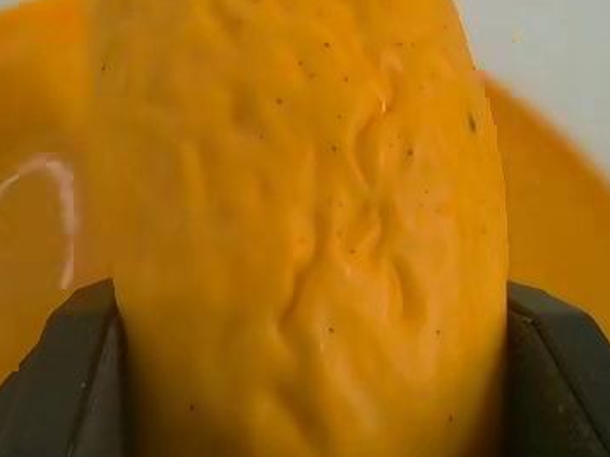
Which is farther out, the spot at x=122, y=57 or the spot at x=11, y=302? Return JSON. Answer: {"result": "spot at x=11, y=302"}
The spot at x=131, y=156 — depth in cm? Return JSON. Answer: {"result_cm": 7.7}
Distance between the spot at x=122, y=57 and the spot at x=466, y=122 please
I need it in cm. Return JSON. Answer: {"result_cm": 4.1}
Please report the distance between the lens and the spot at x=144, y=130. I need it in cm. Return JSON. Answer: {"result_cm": 7.6}
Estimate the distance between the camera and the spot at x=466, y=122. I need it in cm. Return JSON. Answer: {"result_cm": 8.0}
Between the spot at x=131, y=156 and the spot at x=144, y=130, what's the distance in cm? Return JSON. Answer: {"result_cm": 0.3}
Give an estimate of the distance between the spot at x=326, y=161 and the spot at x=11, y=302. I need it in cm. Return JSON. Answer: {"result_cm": 10.4}
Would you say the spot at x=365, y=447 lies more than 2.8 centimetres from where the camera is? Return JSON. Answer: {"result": true}
